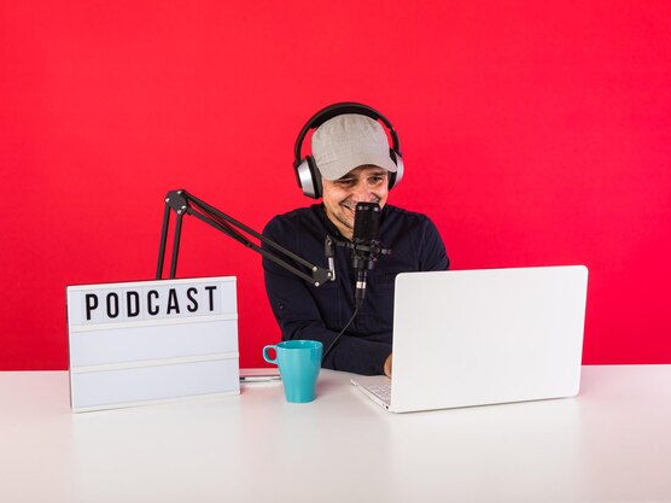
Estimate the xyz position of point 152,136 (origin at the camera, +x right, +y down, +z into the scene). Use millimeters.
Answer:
(-733, -460, 2874)

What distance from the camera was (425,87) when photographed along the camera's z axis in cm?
292

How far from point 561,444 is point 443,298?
0.29 meters

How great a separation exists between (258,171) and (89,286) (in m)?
1.68

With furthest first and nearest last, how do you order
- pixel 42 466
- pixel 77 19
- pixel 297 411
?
pixel 77 19 > pixel 297 411 > pixel 42 466

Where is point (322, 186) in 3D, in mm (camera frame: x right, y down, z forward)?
(-36, -182, 2011)

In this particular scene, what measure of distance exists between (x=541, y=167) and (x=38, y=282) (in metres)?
2.11

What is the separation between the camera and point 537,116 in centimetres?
296

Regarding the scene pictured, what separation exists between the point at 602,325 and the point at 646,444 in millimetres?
2082

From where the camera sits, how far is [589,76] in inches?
116

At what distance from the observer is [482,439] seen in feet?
3.69

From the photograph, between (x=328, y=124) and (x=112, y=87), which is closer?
(x=328, y=124)

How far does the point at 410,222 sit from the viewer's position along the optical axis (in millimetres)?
2169

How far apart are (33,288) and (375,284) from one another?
159cm

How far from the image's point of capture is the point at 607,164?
3002mm

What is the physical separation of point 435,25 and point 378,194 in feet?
3.98

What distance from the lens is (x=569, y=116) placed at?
2969mm

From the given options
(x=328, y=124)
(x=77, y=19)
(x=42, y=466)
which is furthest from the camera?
(x=77, y=19)

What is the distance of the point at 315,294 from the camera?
1985 mm

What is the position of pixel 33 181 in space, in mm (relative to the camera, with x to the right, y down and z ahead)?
(-1210, -280, 2859)

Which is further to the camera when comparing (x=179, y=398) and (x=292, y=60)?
(x=292, y=60)

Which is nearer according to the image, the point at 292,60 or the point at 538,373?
the point at 538,373

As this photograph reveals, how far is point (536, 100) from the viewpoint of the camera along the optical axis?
2951mm
